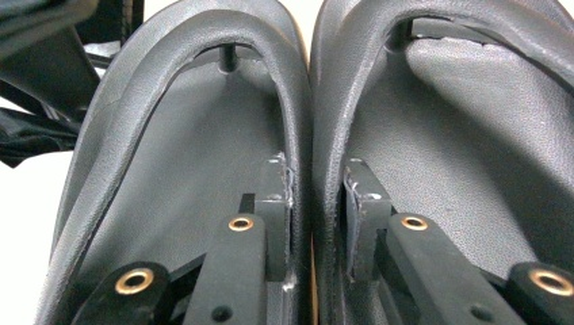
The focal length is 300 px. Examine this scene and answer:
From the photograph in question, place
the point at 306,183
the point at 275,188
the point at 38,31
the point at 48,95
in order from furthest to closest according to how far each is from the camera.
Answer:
the point at 48,95 > the point at 38,31 > the point at 306,183 > the point at 275,188

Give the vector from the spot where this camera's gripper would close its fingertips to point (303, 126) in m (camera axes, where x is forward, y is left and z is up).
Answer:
(0.013, 0.001, 0.022)

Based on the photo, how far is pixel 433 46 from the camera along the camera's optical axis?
0.599ft

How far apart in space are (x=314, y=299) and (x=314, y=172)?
0.146 feet

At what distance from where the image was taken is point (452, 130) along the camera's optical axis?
0.167m

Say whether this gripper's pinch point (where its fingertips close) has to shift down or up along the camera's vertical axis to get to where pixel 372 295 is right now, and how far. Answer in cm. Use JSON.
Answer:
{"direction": "down", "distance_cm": 3.8}

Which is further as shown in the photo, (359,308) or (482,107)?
(482,107)

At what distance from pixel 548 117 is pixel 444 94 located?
0.054m

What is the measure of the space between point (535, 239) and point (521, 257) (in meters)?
0.017

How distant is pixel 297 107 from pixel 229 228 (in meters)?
0.067

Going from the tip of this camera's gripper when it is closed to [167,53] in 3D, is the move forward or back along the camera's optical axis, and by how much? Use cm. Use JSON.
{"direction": "forward", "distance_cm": 2.2}

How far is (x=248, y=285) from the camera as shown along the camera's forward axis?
0.057 meters

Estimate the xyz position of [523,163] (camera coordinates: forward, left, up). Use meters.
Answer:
(0.154, -0.125, -0.001)

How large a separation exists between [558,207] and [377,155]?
0.084m

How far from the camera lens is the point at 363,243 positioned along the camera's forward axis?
3.31 inches

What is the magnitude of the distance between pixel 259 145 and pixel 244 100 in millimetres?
36

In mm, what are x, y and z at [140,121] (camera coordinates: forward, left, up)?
(127, 63, 18)

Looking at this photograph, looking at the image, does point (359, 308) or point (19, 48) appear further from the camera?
point (19, 48)

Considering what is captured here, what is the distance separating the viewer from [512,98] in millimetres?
168

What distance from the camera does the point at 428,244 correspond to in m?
0.070

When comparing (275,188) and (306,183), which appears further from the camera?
(306,183)

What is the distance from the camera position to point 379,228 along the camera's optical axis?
0.273 feet

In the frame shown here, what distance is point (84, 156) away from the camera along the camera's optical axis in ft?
0.655

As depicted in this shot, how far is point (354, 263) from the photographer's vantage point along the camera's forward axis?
0.087 metres

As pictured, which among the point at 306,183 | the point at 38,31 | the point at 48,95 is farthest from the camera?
the point at 48,95

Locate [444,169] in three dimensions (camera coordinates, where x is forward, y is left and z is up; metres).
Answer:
(0.158, -0.086, -0.004)

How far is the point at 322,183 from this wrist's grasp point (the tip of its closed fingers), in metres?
0.013
